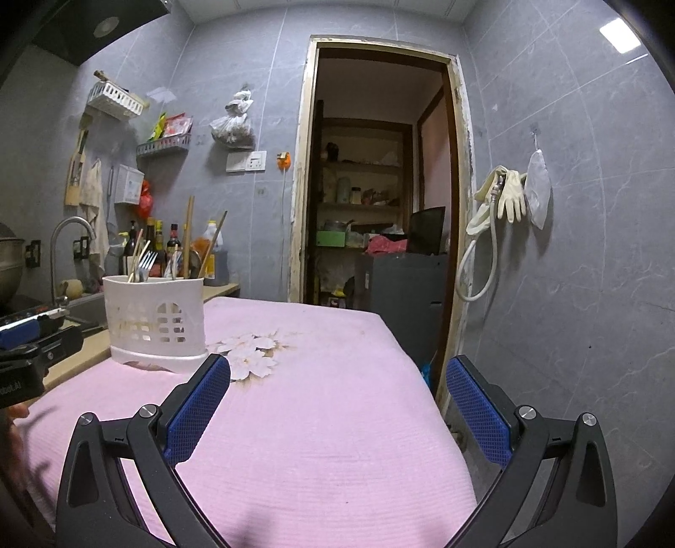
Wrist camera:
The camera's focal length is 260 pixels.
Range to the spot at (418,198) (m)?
2.070 m
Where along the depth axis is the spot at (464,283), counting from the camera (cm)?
99.0 cm
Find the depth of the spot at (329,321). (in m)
0.588 m
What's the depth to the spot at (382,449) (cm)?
19.9 cm
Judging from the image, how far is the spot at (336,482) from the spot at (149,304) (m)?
0.304 m
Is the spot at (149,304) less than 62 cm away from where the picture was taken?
yes
